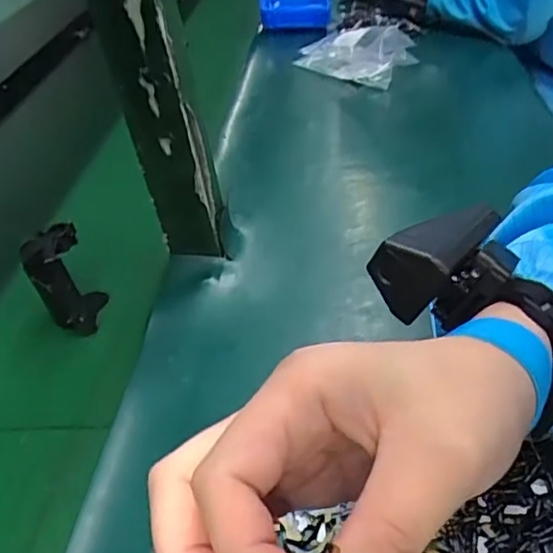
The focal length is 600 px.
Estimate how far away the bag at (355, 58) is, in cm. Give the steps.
Edges: (293, 63), (417, 59)
True size ≈ 15.4 cm
Apparent size = √((417 - 293)² + (63 - 59)²) = 124 px
Depth = focal length × true size / apparent size = 600 × 15.4 / 124 = 74.5 cm
